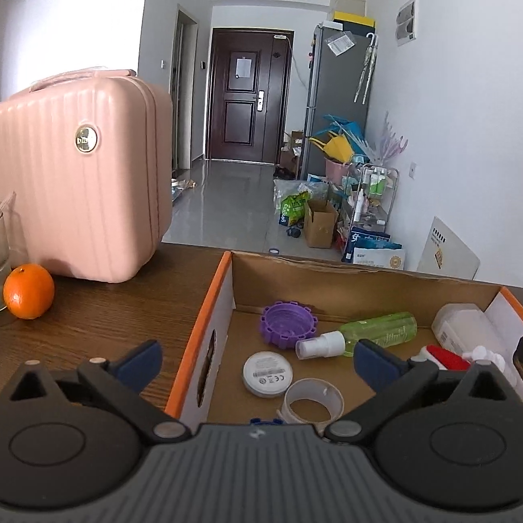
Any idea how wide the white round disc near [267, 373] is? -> Approx. 42 mm.
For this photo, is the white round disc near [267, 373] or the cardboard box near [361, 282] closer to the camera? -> The white round disc.
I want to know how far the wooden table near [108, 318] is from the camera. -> Approx. 286 mm.
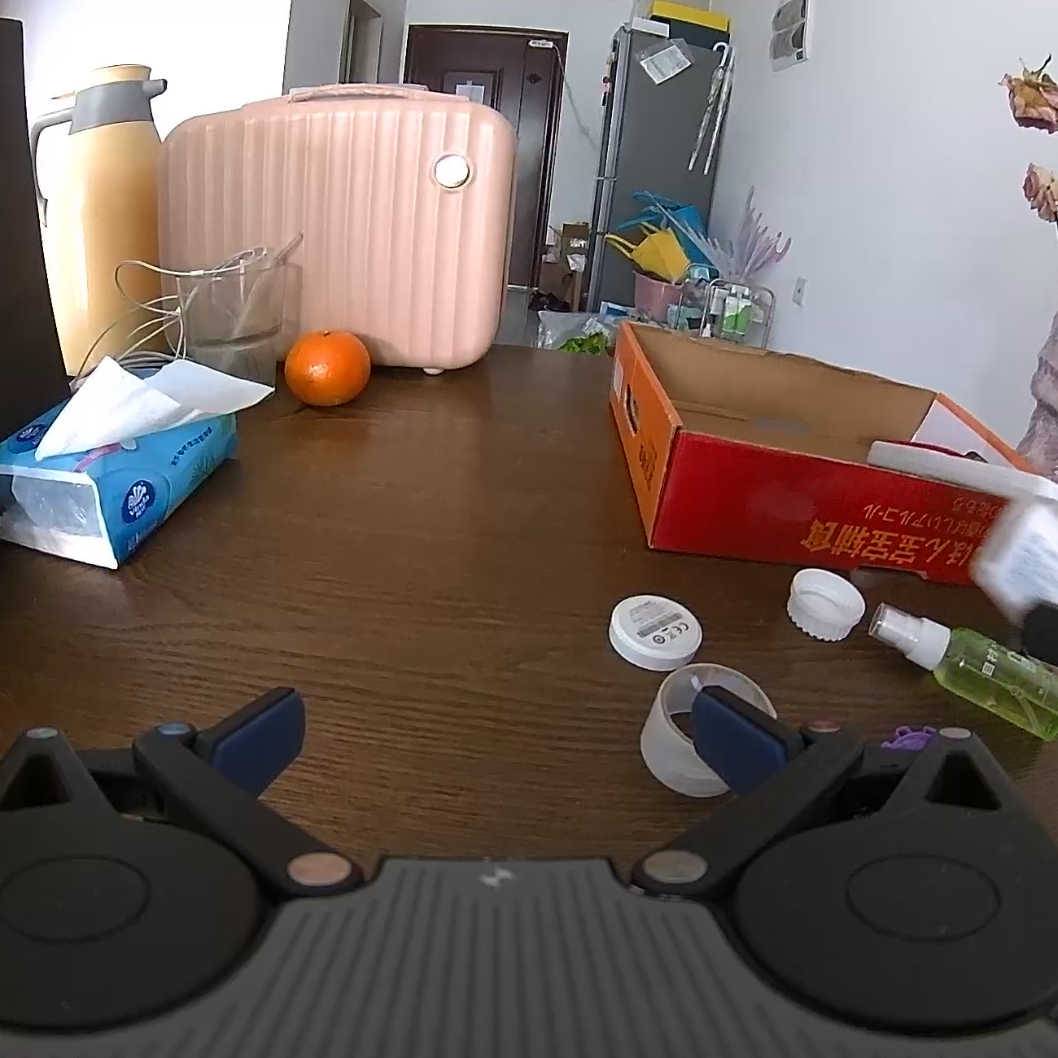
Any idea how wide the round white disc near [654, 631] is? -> Approx. 41 mm.
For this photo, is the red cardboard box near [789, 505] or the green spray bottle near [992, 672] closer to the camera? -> The green spray bottle.
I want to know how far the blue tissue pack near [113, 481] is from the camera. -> Approx. 247 mm.
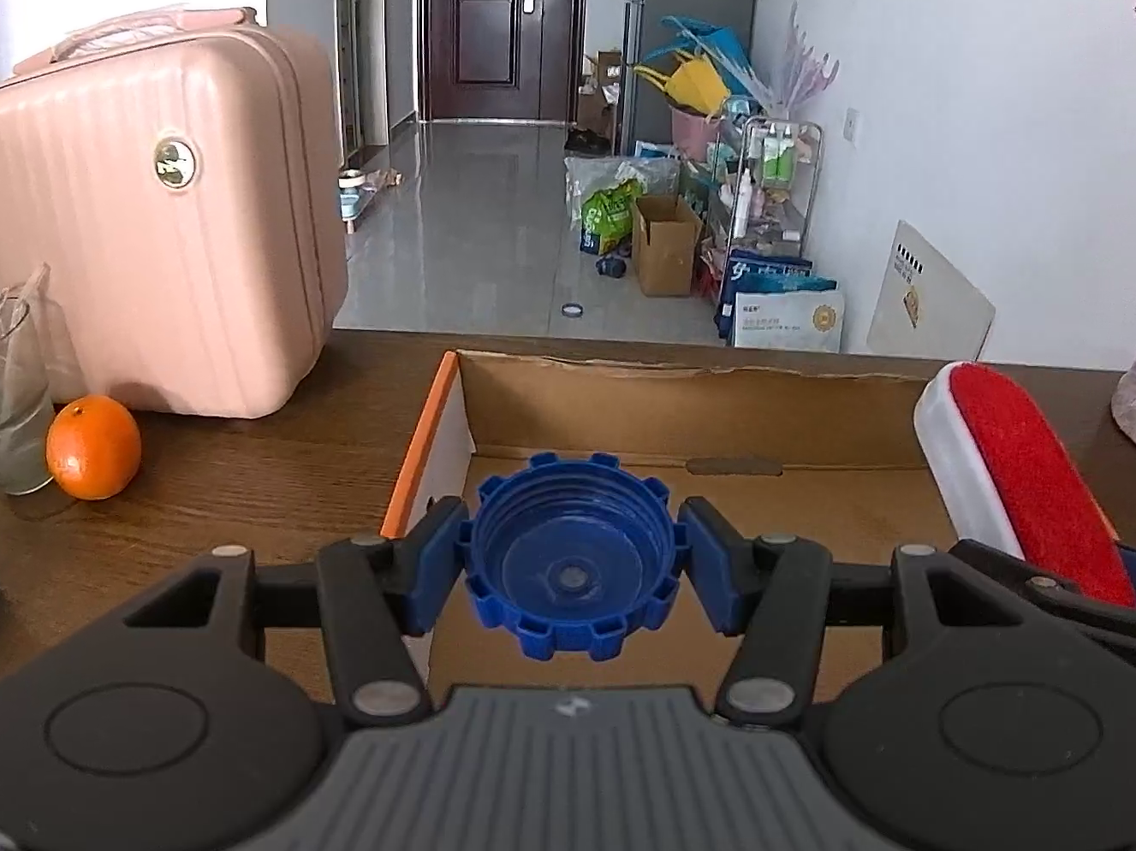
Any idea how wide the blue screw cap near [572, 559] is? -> Approx. 46 mm.
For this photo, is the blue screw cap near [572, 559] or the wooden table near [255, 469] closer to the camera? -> The blue screw cap.
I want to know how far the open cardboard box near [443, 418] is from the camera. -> Approx. 298 mm.
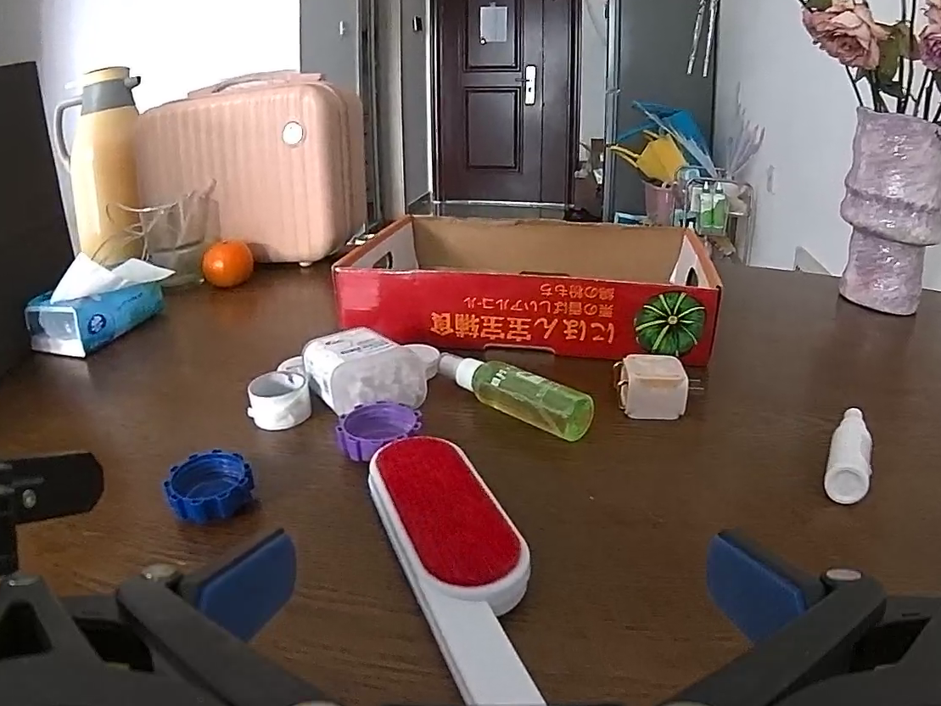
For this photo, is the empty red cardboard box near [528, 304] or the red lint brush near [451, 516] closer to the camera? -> The red lint brush.
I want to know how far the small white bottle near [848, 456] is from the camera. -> Approx. 348 mm.
